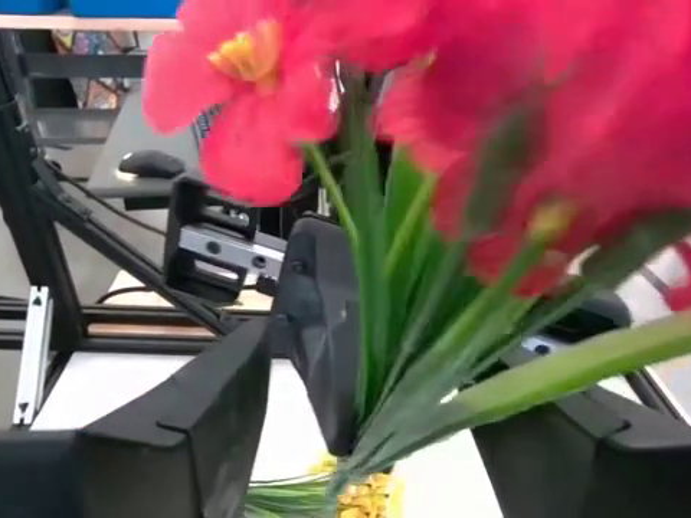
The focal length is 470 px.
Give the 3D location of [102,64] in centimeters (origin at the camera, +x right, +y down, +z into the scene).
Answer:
(-142.6, -114.6, 262.7)

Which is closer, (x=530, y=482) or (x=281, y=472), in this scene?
(x=530, y=482)

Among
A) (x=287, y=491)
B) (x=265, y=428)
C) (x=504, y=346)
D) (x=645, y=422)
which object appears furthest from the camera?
(x=265, y=428)

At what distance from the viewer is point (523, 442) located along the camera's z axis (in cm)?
7.7

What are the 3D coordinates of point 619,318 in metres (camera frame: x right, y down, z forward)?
(0.111, 0.024, 0.193)

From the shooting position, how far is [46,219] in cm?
47.3

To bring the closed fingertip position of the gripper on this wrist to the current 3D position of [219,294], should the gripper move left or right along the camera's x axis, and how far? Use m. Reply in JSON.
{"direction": "left", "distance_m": 0.060}

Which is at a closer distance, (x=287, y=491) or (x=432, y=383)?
(x=432, y=383)

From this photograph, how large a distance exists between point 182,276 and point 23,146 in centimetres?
35.1

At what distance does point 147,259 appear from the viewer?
1.673ft

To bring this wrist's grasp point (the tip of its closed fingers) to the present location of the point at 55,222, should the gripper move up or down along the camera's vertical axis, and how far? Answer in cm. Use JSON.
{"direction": "up", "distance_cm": 5.9}

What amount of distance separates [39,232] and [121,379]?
19.7 centimetres

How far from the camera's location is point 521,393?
0.076 meters

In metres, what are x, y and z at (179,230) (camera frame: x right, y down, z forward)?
(-0.072, -0.012, 0.195)

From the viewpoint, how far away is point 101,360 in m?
0.569

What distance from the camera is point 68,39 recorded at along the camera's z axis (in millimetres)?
2658

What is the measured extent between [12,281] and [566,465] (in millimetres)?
2440

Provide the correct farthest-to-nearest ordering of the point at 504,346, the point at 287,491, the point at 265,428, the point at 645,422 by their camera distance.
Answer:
the point at 265,428
the point at 287,491
the point at 504,346
the point at 645,422

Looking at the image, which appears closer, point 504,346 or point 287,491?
point 504,346

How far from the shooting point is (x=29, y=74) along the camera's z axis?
2.567 meters

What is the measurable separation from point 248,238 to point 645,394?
0.610 metres

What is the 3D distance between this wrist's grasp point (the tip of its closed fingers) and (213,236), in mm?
109

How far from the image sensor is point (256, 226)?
0.194 m

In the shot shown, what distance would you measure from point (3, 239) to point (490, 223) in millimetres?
2779

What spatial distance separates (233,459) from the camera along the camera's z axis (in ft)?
0.250

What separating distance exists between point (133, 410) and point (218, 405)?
12 millimetres

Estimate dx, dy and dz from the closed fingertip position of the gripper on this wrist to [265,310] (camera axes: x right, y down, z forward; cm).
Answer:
(-11.6, 5.2, 53.2)
